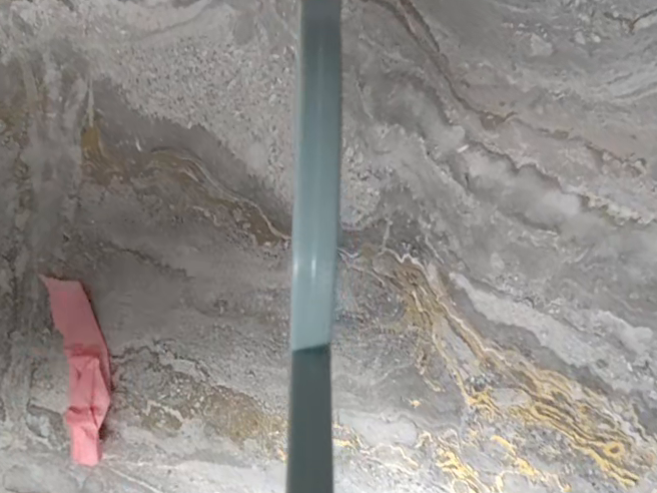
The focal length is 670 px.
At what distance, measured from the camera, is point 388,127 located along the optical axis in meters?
0.31

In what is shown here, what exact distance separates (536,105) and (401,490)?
17.6 cm

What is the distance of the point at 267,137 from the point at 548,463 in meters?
0.19

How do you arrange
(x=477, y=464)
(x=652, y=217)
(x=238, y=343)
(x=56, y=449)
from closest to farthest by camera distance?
(x=652, y=217), (x=477, y=464), (x=238, y=343), (x=56, y=449)

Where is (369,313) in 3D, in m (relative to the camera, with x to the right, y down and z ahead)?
(0.018, 0.031, 0.320)

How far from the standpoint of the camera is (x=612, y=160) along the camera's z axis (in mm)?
288

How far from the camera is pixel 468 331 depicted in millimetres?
307

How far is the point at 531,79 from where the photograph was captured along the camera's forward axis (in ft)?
0.97

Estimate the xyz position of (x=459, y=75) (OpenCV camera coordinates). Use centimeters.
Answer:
(5.6, -6.9, 30.4)

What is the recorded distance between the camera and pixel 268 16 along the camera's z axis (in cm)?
32.7

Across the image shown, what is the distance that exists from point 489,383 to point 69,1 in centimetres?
27.9

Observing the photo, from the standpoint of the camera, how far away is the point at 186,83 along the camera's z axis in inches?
13.42

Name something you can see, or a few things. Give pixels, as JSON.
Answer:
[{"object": "brush", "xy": [315, 183]}]

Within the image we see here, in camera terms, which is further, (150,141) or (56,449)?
(56,449)

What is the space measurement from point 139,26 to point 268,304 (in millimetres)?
147

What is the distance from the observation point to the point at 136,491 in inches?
14.22

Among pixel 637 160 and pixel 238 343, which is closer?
pixel 637 160

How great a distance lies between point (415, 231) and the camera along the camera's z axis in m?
0.31
